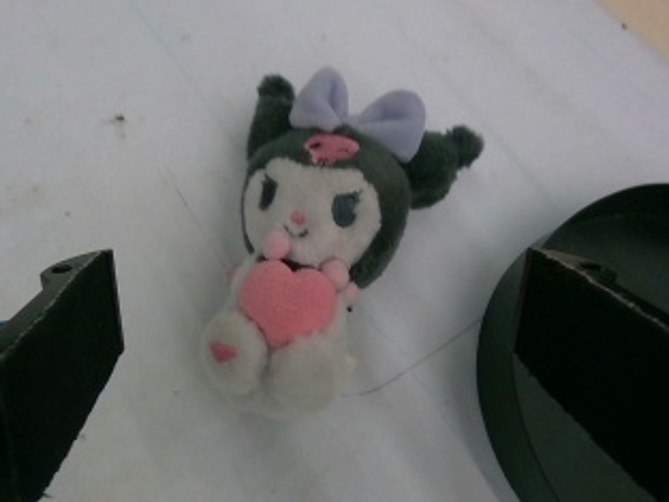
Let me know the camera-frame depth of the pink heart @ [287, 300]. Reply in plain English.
Looks like 13.8cm.
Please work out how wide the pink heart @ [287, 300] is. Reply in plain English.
Close to 2.8cm.
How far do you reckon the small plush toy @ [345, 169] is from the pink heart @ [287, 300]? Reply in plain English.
Around 4.8cm, point to point.
